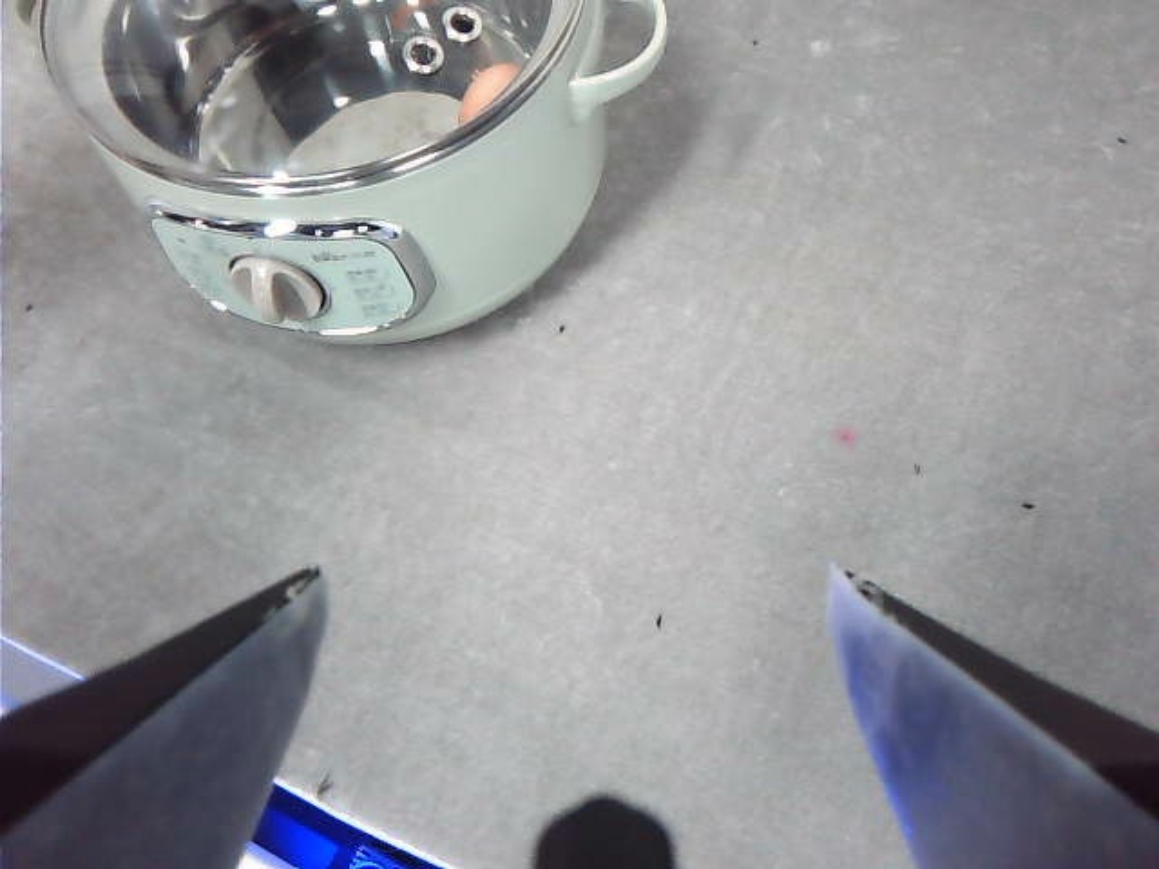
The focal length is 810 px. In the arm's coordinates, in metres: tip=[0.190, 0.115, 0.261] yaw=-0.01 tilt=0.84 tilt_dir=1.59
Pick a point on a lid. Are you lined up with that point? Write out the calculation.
Lid: pixel (236, 95)
Going straight down, the gripper lands at: (602, 749)
Offset right in the picture ≈ -0.200 m
Offset up in the picture ≈ 0.324 m
Picture right, in the arm's axes = (cos(yaw), sin(yaw)) = (cos(-0.01), sin(-0.01)) = (1.000, -0.010)
Picture up, in the arm's axes = (-sin(yaw), cos(yaw)) = (0.010, 1.000)
Move = offset right × picture right + offset up × picture up = -0.200 × (1.000, -0.010) + 0.324 × (0.010, 1.000) = (-0.197, 0.326) m
Goal = tip + move = (0.190, 0.115) + (-0.197, 0.326) = (-0.007, 0.441) m
Distance to move = √((-0.197)² + 0.326²) = 0.381 m
Lined up (within 0.02 m)? 0.381 ≥ 0.02, so no
